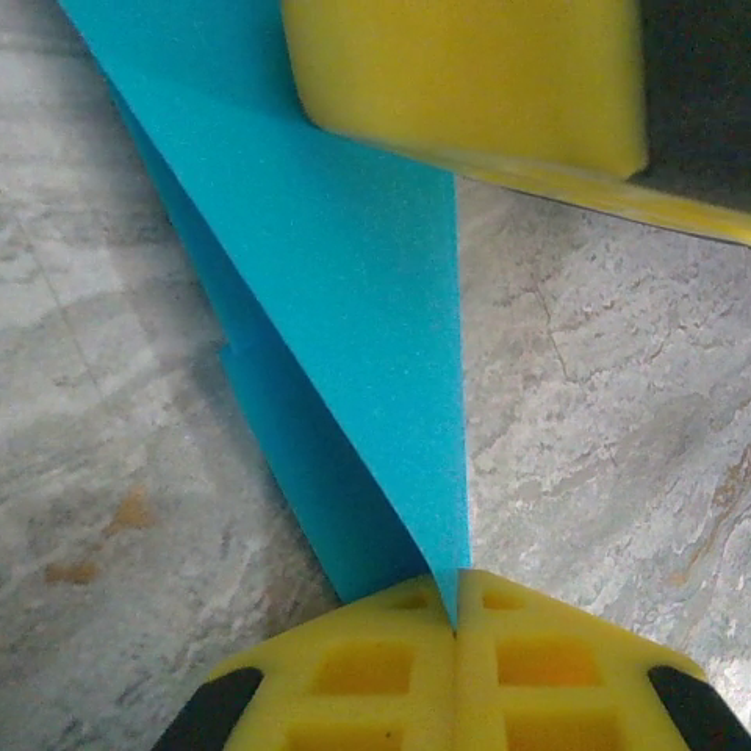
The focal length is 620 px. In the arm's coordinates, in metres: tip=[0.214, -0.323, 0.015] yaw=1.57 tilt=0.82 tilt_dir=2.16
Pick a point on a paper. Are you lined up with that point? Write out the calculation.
Paper: at (359, 313)
Going straight down, the gripper lands at: (435, 600)
Offset right in the picture ~ -0.018 m
Offset up in the picture ~ 0.044 m
Picture right, in the arm's axes = (cos(yaw), sin(yaw)) = (cos(1.57), sin(1.57)) = (0.001, 1.000)
Picture up, in the arm's axes = (-sin(yaw), cos(yaw)) = (-1.000, 0.001)
Move = offset right * picture right + offset up * picture up = -0.018 * (0.001, 1.000) + 0.044 * (-1.000, 0.001) = (-0.044, -0.018) m
Target = tip + move = (0.214, -0.323) + (-0.044, -0.018) = (0.170, -0.341) m
Length of the move = sqrt((-0.044)**2 + (-0.018)**2) = 0.048 m
Lined up (within 0.02 m)? 0.048 >= 0.02, so no
